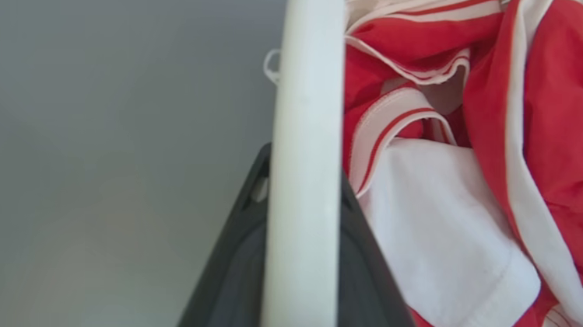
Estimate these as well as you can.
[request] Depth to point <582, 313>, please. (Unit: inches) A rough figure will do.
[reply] 7 inches.
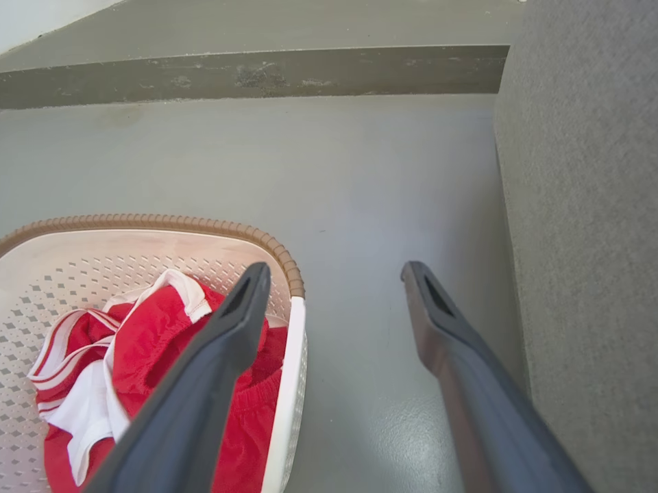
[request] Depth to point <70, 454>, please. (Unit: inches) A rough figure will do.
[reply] 11 inches.
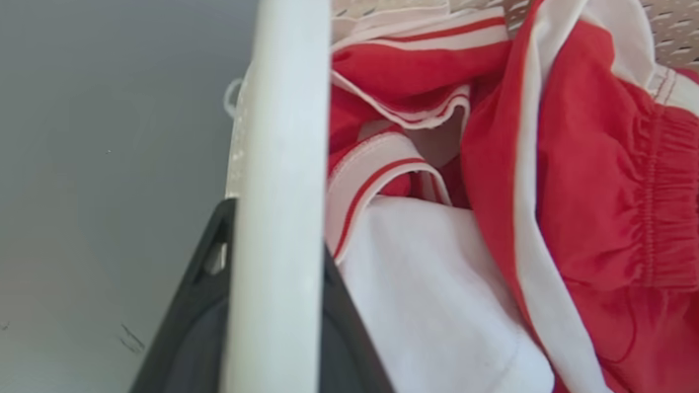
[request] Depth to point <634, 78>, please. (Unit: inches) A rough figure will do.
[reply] 8 inches.
